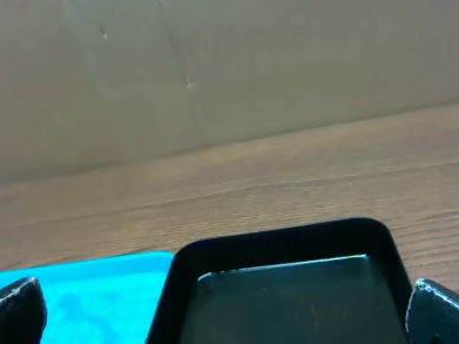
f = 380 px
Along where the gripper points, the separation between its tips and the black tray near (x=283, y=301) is 7 in.
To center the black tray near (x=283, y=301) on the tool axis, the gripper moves 2 in to the right and 7 in down.
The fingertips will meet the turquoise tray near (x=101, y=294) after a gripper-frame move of 5 in to the left, 8 in down and 9 in forward.
